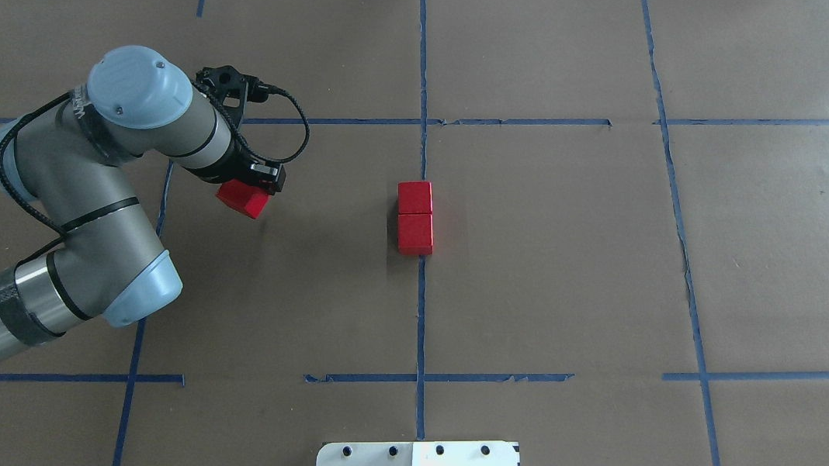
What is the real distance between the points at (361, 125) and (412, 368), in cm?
39.0
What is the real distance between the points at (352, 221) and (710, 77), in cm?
65.5
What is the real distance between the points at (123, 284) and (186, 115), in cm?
17.1
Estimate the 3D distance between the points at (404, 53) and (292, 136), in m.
0.240
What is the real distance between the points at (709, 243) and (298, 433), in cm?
65.7
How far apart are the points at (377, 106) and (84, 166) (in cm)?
47.6
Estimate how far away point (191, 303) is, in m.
0.789
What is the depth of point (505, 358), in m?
0.765
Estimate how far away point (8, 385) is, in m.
0.743
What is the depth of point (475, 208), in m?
0.847
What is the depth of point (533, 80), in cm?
93.0
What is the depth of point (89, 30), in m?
0.955
